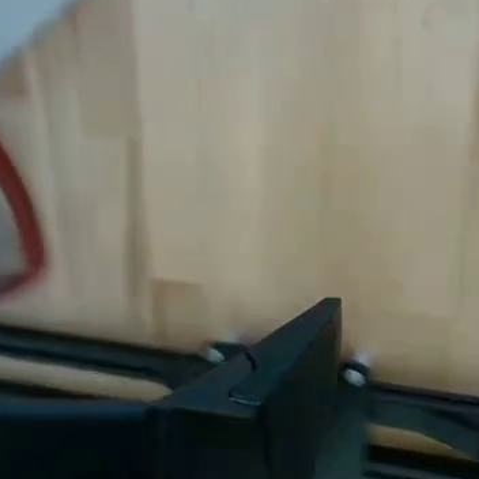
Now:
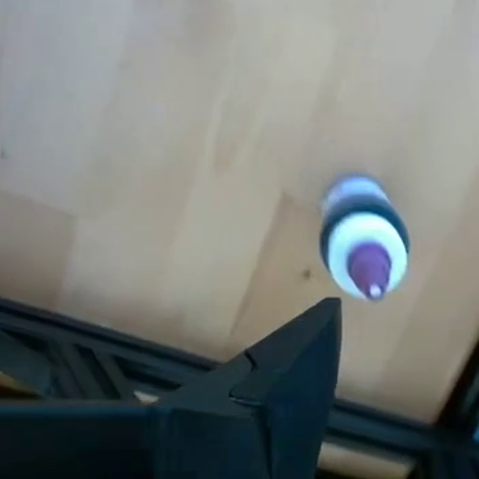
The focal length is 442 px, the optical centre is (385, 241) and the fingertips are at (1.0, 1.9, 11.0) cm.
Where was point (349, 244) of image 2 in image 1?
out of view
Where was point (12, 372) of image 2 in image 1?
[451, 442]
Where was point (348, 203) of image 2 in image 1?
out of view
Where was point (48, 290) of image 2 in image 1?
[442, 376]
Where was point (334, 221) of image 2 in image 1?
out of view
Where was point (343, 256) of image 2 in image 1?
out of view
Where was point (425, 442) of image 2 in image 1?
out of view
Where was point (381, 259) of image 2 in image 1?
out of view
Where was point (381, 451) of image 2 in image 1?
out of view
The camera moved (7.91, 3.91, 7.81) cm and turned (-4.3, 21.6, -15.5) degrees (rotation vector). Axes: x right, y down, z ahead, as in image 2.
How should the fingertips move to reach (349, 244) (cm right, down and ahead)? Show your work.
Same point in image 1: out of view, so can't triangulate
Estimated depth ≈ 15.1 cm
Right of the camera = (x − centre x) × depth / focal length = (349 − 385) × 15.1 / 442 = -1.2 cm
Down from the camera = (y − centre y) × depth / focal length = (244 − 241) × 15.1 / 442 = 0.1 cm
From the fingertips = (right, down, depth) − fingertips = (-1.2, 0.1, 15.1) − (1.0, 1.9, 11.0) = (-2.2, -1.8, 4.1) cm
If I closed now, would that point be between the fingertips? no
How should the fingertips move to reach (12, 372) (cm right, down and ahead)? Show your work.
Same point in image 1: (451, 442)
Lens distortion: small
With the camera's turn undone = (451, 442) rotated by (4.3, -21.6, 15.5) degrees = (232, 397)
Parallax in x = 232 − 12 = 220 px
Pixels from centre = 232 − 385 = -153 px
Depth = (focal length × move right − pixels from centre × move ahead) / parallax = (442 × 7.91 − (-153) × 7.81) / 220 = (3496.22 − (-1194.93)) / 220 = 4691.15 / 220 = 21.3 cm
Right of the camera ≈ -18.2 cm
Down from the camera ≈ 6.4 cm
From the fingertips = (right, down, depth) − fingertips = (-18.2, 6.4, 21.3) − (1.0, 1.9, 11.0) = (-19.2, 4.5, 10.3) cm
If I closed now, would that point be between the fingertips? no
